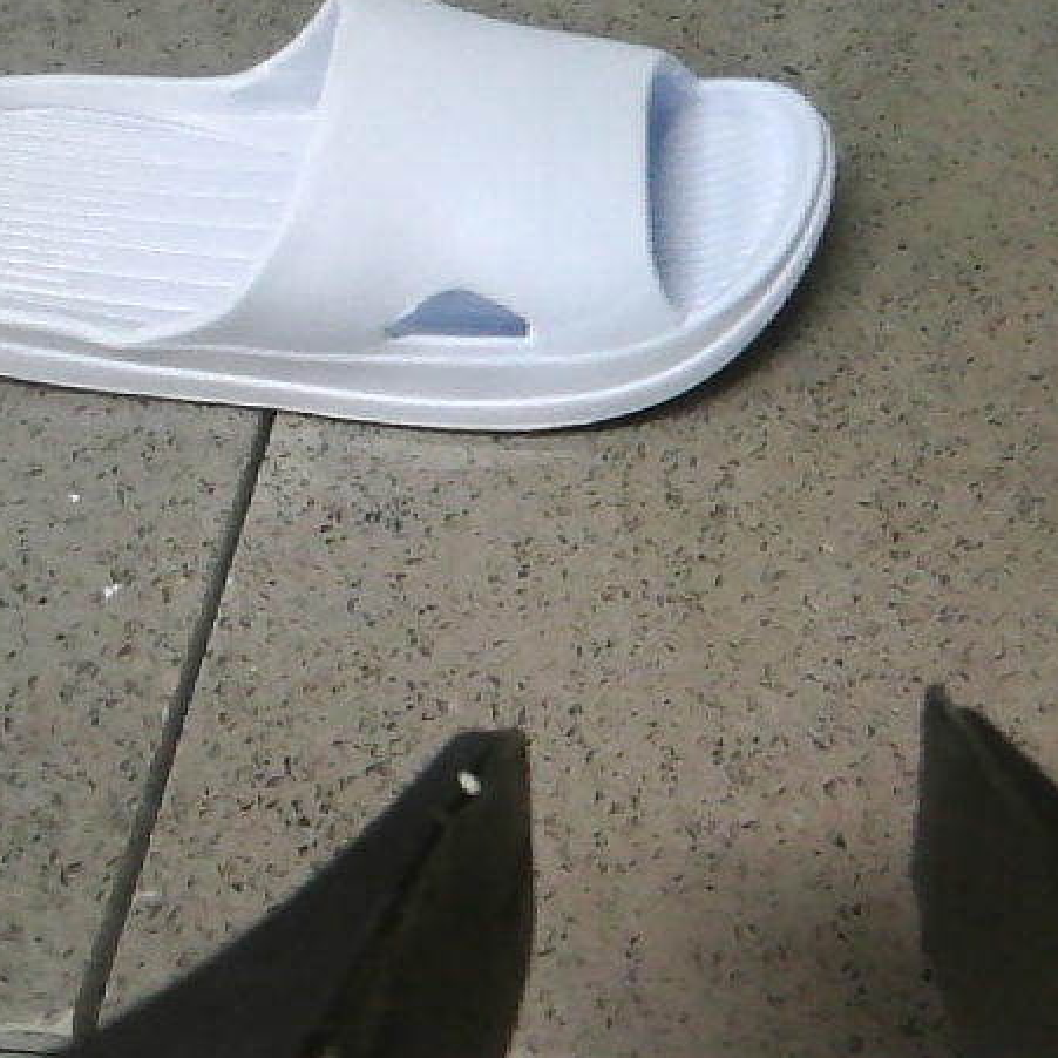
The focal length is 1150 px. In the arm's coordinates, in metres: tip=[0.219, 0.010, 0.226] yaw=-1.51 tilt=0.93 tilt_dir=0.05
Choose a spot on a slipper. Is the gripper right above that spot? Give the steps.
Slipper: at (446, 219)
Going straight down, the gripper lands at: (721, 1003)
Gap right in the image: about -0.056 m
Gap up in the image: about 0.150 m
Image right, in the arm's axes = (cos(yaw), sin(yaw)) = (cos(-1.51), sin(-1.51)) = (0.061, -0.998)
Image up, in the arm's axes = (-sin(yaw), cos(yaw)) = (0.998, 0.061)
Move = gap right * image right + gap up * image up = -0.056 * (0.061, -0.998) + 0.150 * (0.998, 0.061) = (0.146, 0.065) m
New position = tip + move = (0.219, 0.010) + (0.146, 0.065) = (0.365, 0.075) m
Length of the move = sqrt(0.146^2 + 0.065^2) = 0.160 m
Lined up (within 0.02 m)? 0.160 >= 0.02, so no
